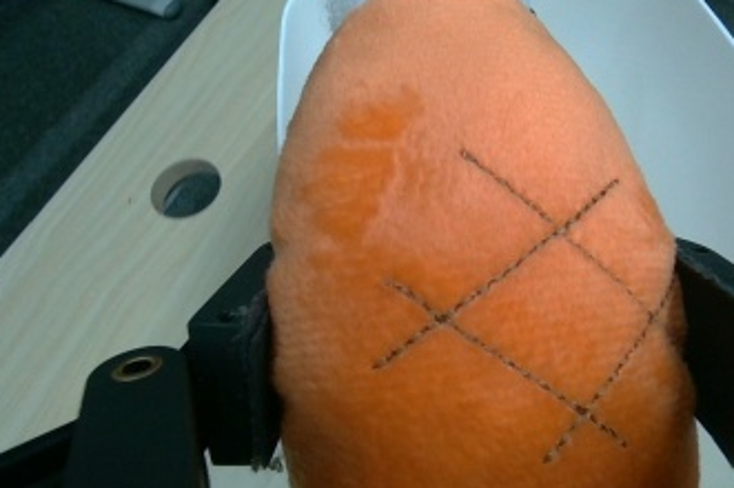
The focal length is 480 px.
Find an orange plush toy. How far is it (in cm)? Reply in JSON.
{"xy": [480, 373], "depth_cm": 6.3}
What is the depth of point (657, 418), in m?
0.069
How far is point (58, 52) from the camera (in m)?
1.272
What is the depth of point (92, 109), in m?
1.196
